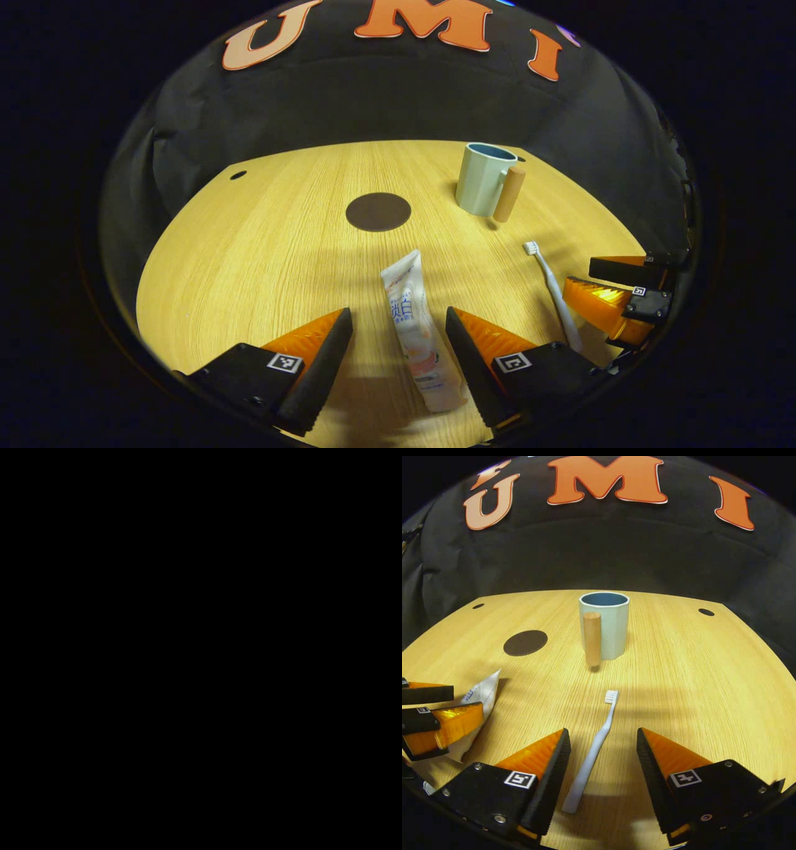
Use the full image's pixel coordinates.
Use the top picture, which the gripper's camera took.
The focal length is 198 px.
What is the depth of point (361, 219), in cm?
26.1
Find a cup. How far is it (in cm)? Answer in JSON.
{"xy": [485, 179], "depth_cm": 23.5}
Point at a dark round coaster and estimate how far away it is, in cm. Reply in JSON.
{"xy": [378, 211], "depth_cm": 27.4}
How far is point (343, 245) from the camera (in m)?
0.23
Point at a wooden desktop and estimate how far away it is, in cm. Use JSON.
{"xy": [261, 261], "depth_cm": 19.8}
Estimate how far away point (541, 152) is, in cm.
56.7
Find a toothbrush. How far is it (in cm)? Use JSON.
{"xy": [553, 292], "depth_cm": 16.6}
